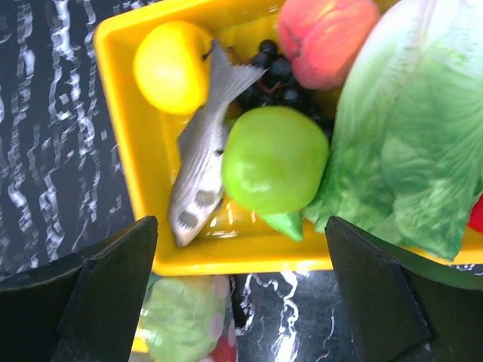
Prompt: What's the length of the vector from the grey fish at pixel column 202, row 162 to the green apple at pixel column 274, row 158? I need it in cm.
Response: roughly 9.2 centimetres

